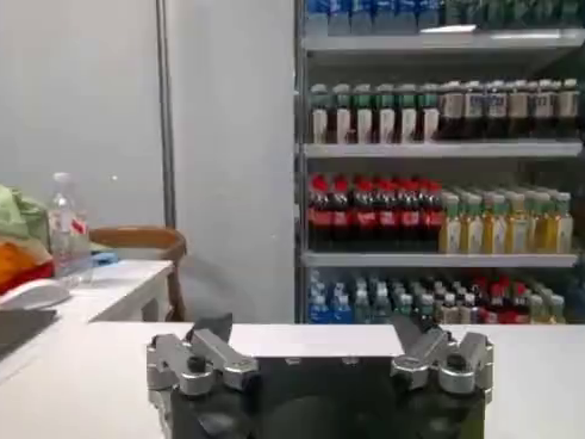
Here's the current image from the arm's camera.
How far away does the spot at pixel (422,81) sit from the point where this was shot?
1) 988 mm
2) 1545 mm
2
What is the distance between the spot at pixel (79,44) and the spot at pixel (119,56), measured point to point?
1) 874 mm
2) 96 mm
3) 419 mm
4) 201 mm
4
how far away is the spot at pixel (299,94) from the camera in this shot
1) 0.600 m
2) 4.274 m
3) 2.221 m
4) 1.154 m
4
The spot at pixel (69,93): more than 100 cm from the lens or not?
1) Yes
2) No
1
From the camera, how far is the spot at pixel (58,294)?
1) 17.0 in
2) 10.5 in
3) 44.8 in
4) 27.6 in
4
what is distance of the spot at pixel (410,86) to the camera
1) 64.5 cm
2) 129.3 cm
2
